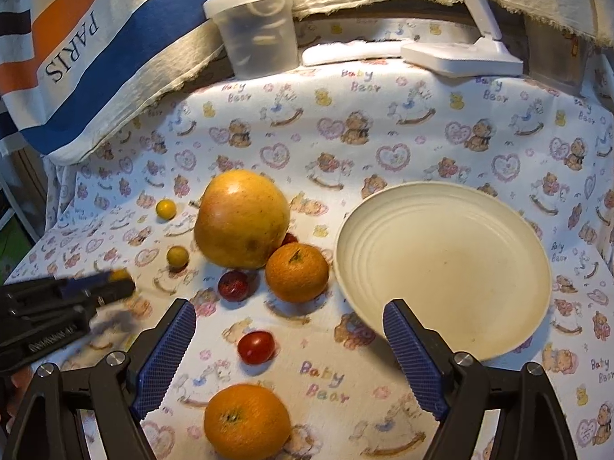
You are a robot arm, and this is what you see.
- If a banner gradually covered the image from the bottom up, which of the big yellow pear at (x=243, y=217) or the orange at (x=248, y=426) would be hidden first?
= the orange
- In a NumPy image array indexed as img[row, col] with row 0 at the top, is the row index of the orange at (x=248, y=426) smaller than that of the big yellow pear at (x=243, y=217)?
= no
